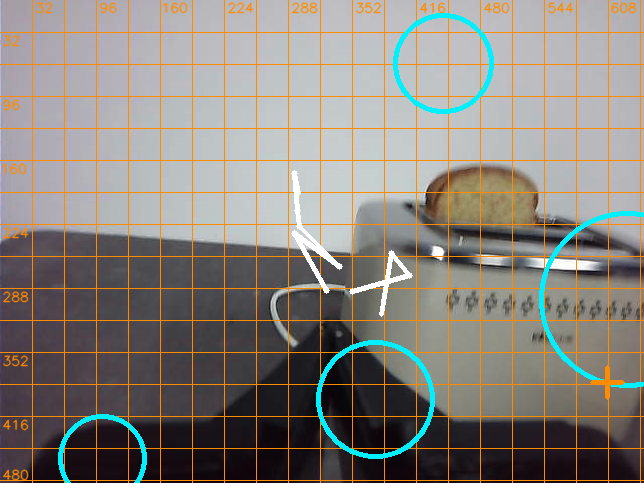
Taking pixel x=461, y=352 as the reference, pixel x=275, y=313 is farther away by 24.6 centimetres.
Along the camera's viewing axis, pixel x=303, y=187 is 79.6 centimetres out.
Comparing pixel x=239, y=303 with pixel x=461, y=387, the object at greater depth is pixel x=239, y=303.
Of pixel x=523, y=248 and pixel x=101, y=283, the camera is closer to pixel x=523, y=248.
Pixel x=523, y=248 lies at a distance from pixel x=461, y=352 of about 8.6 centimetres.
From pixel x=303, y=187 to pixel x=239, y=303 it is 27.3 centimetres.
